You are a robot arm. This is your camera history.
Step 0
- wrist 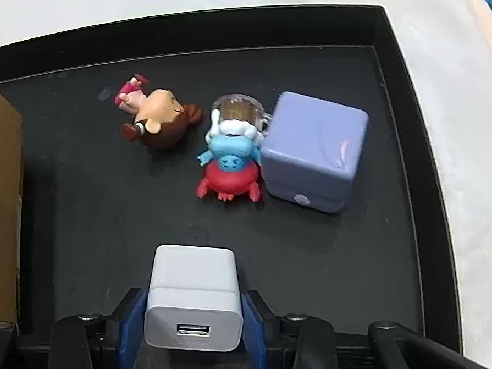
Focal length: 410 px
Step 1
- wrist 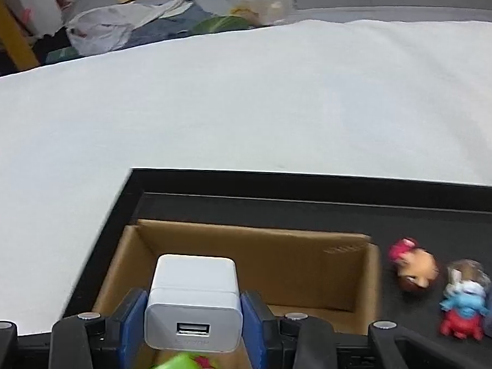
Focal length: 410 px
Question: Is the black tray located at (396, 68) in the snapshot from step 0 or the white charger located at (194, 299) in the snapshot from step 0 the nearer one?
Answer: Of the white charger located at (194, 299) in the snapshot from step 0 and the black tray located at (396, 68) in the snapshot from step 0, the one nearer the lens is the white charger.

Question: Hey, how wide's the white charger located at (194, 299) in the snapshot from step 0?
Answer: The breadth of the white charger located at (194, 299) in the snapshot from step 0 is about 29 millimetres.

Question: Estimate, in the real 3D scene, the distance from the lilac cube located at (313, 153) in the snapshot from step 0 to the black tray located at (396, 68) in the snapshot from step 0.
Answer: In the real scene, the lilac cube located at (313, 153) in the snapshot from step 0 and the black tray located at (396, 68) in the snapshot from step 0 are separated by 87 millimetres, point to point.

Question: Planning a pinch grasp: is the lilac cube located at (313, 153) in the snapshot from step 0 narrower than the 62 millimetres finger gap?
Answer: yes

